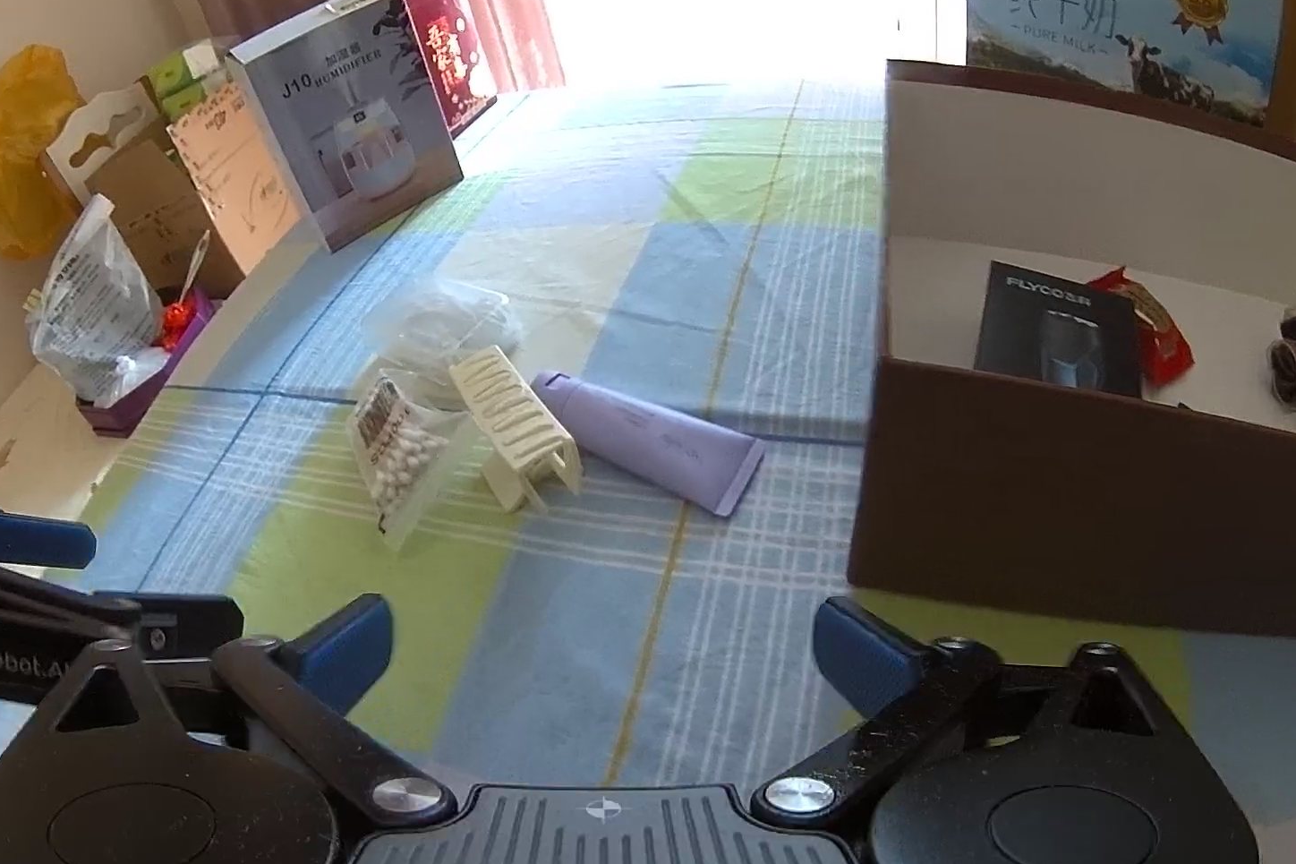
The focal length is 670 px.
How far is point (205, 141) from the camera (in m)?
0.973
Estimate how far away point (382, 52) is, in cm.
43.4
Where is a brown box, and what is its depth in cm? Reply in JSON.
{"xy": [1014, 494], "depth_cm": 17.1}
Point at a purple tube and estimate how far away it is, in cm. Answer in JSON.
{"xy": [705, 462], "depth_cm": 29.0}
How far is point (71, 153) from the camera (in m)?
0.991
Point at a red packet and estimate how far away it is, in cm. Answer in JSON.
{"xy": [1168, 357], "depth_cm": 25.4}
